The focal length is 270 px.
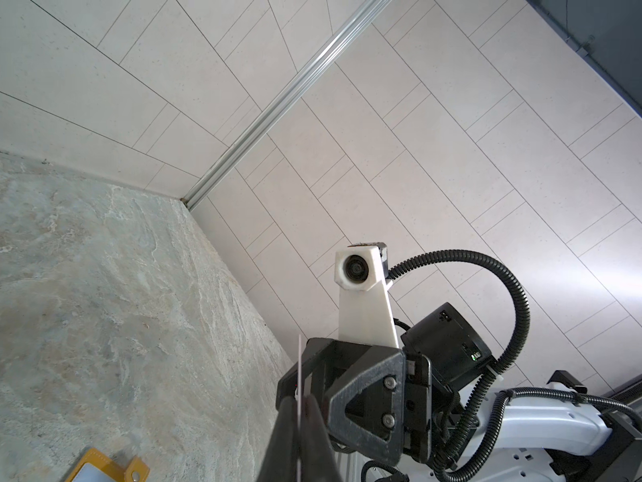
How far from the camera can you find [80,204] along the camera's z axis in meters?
0.427

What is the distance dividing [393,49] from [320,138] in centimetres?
27.2

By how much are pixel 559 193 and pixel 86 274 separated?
94.2 centimetres

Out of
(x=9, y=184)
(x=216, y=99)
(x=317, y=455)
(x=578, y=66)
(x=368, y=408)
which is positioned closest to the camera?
(x=317, y=455)

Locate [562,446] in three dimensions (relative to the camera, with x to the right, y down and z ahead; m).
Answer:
(0.273, 0.217, 0.319)

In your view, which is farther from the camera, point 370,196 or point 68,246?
point 370,196

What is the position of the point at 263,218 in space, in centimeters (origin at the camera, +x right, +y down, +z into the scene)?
(-17.5, -5.9, 78.5)

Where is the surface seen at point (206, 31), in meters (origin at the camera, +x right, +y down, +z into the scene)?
(-0.208, -0.350, 0.487)

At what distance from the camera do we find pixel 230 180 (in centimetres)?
80.2

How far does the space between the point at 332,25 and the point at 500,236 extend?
2.092 feet

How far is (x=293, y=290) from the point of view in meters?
0.765

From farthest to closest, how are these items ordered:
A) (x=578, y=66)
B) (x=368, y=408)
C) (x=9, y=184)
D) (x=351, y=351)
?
1. (x=578, y=66)
2. (x=9, y=184)
3. (x=351, y=351)
4. (x=368, y=408)

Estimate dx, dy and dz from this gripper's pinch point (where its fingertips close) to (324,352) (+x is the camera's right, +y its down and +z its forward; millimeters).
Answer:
(11, 20, 102)

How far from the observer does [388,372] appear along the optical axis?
0.177 m

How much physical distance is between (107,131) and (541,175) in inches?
36.66

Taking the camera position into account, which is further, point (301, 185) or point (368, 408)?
point (301, 185)

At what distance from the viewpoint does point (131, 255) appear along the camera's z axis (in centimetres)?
44.9

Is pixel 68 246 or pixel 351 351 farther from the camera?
pixel 68 246

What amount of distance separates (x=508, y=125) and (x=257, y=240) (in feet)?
2.251

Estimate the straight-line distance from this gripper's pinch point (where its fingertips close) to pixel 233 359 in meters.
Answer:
0.470

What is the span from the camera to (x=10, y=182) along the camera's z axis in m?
0.346

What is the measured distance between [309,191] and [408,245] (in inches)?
11.74

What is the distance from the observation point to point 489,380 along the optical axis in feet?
0.690

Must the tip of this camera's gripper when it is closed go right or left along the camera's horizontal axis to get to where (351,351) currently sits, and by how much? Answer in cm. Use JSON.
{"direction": "right", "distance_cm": 3.2}

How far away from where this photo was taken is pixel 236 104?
669 millimetres

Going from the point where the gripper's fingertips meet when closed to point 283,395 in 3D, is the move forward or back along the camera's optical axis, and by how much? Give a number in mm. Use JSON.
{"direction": "forward", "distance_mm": 53}

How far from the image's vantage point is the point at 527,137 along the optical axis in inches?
26.97
